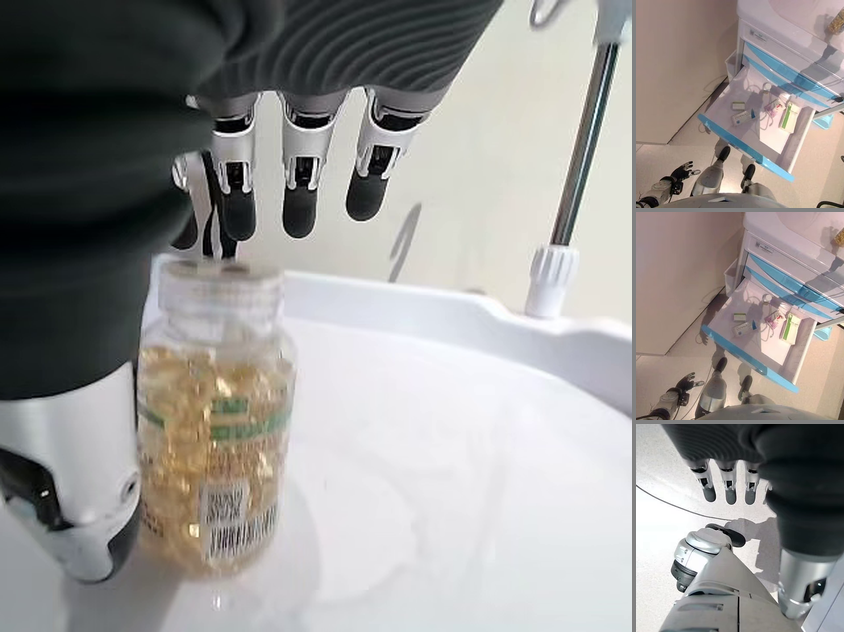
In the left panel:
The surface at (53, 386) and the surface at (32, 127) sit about 0.032 meters from each other.
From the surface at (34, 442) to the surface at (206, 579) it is 0.107 meters.
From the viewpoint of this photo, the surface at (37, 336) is 0.047 meters away.
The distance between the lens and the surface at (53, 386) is 0.051 meters.
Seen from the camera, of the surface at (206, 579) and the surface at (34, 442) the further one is the surface at (206, 579).
